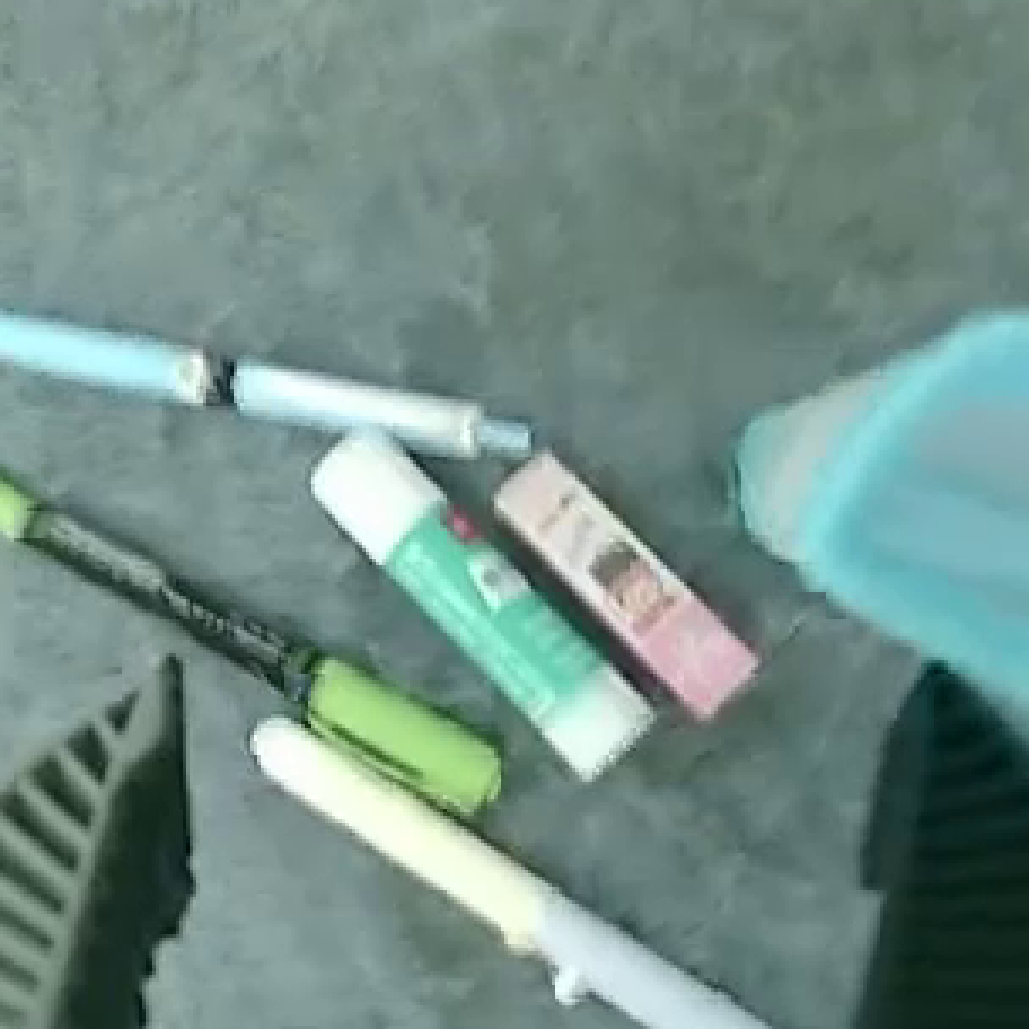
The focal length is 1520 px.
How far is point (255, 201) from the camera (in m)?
0.339
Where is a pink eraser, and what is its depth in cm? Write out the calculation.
Location: (651, 610)
Edges: (514, 473), (732, 691)
Size in pixels = sqrt((732 - 514)**2 + (691 - 473)**2) = 308 px
Physical size ~ 6.0 cm
Depth = focal length * physical size / size in pixels = 1520 * 6.0 / 308 = 29.6 cm
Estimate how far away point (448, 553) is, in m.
0.302
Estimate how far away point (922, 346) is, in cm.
30.9
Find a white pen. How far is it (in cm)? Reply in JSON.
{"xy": [123, 360], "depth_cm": 33.2}
